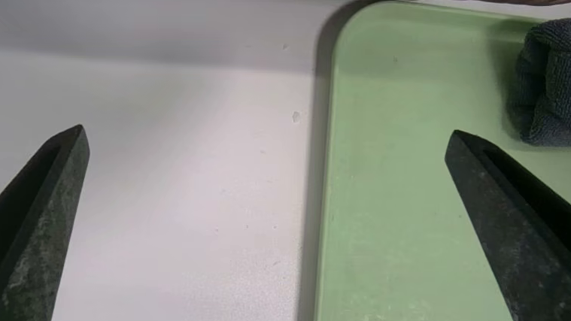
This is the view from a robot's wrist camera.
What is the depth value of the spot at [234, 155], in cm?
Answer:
27
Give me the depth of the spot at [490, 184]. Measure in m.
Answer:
0.11
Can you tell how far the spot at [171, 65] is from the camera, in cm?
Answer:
27
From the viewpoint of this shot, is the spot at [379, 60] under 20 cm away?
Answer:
no
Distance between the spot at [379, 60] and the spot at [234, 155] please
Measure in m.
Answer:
0.10
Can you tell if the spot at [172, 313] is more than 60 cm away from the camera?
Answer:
no
